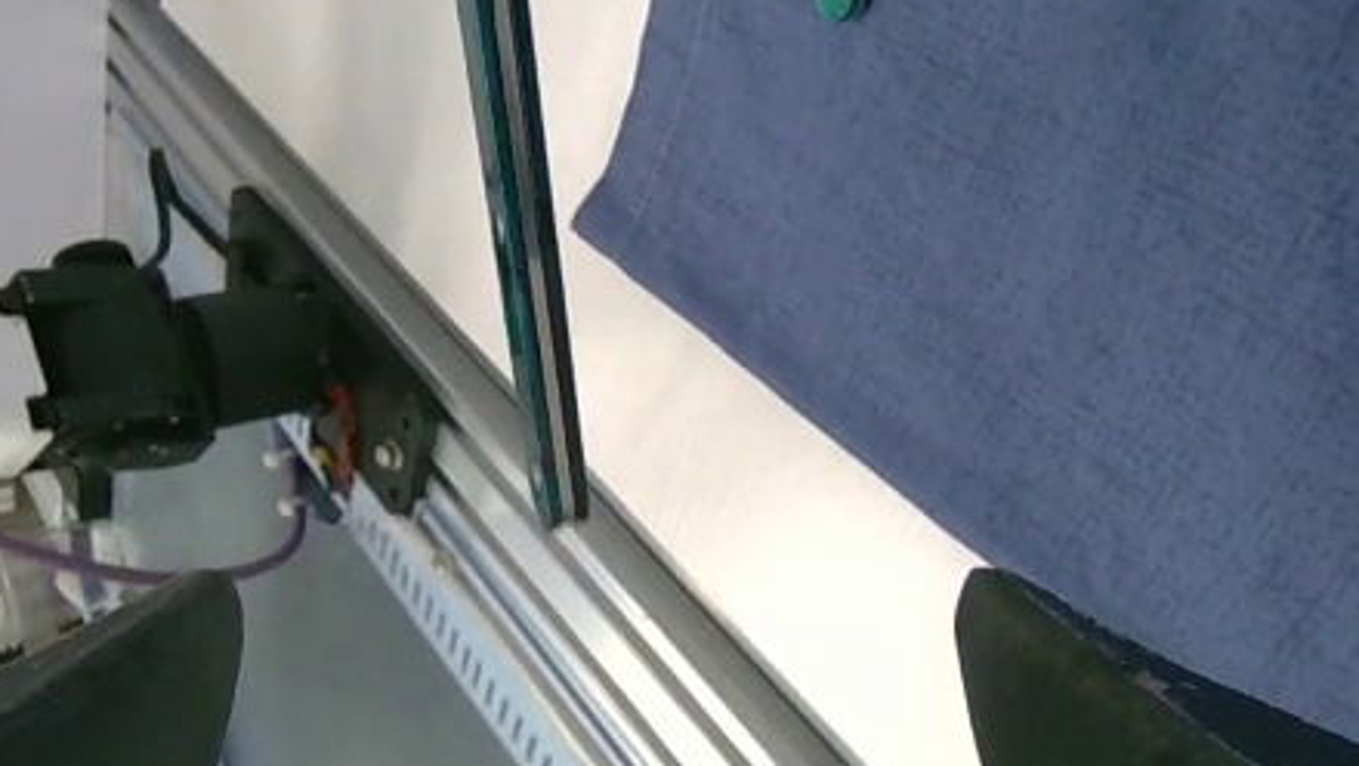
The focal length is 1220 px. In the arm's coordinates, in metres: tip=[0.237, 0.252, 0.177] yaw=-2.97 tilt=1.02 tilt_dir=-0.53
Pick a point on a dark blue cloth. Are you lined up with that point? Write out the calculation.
Dark blue cloth: at (1193, 270)
Spot straight below the gripper: (1214, 386)
Error right in the picture ≈ -0.008 m
Error up in the picture ≈ 0.023 m
Picture right, in the arm's axes = (cos(yaw), sin(yaw)) = (cos(-2.97), sin(-2.97)) = (-0.985, -0.171)
Picture up, in the arm's axes = (-sin(yaw), cos(yaw)) = (0.171, -0.985)
Move = error right × picture right + error up × picture up = -0.008 × (-0.985, -0.171) + 0.023 × (0.171, -0.985) = (0.012, -0.021) m
New position = tip + move = (0.237, 0.252) + (0.012, -0.021) = (0.249, 0.231) m
Length of the move = √(0.012² + (-0.021)²) = 0.024 m
Lined up (within 0.02 m)? 0.024 ≥ 0.02, so no
